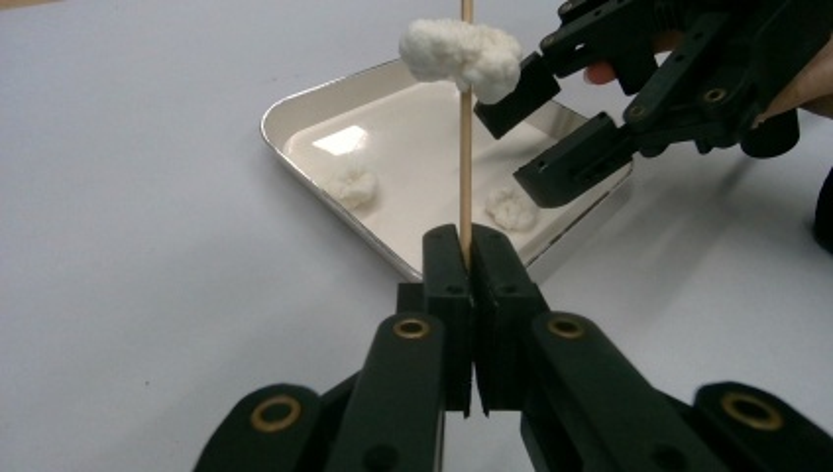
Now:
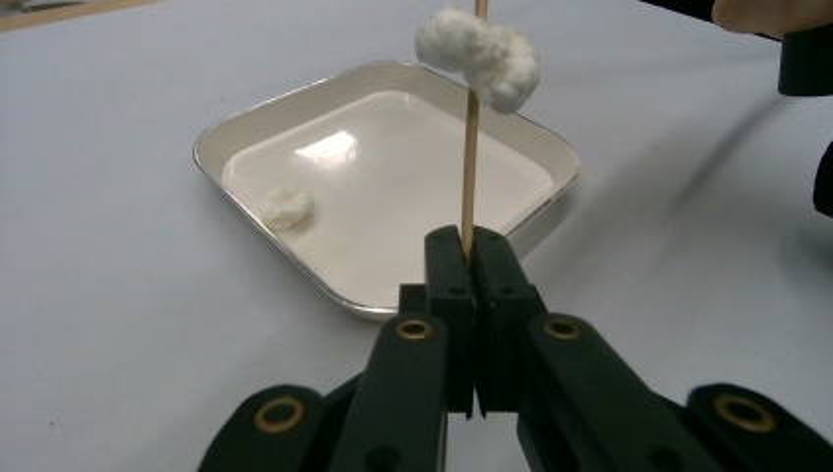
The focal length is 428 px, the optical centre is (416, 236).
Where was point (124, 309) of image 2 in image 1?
[203, 276]
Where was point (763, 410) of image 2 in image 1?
on the gripper
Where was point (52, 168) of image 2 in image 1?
[116, 139]
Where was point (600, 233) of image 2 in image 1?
[652, 224]
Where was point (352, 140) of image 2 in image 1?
[407, 125]
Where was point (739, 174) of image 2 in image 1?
[781, 174]
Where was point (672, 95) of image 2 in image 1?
hidden
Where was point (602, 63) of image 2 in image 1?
hidden
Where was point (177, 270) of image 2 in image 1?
[250, 241]
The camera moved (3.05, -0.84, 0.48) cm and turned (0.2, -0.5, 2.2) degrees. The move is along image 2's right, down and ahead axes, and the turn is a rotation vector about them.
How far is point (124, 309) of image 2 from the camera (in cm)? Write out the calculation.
Same point in image 1: (203, 276)
Lens distortion: small
With the camera's turn undone = (203, 276) rotated by (-0.2, 0.5, -2.2) degrees = (209, 285)
Shift in x = 209 - 124 = 85 px
Pixels from centre = 209 - 416 = -207 px
Depth = (focal length * move right - pixels from centre * move ahead) / shift = (428 * 3.05 - (-207) * 0.48) / 85 = (1305.4 - (-99.36)) / 85 = 1404.76 / 85 = 16.5 cm
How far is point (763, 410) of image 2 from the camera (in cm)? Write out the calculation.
Same point in image 1: it moves with the camera, so can't triangulate
Depth ~ 5.5 cm
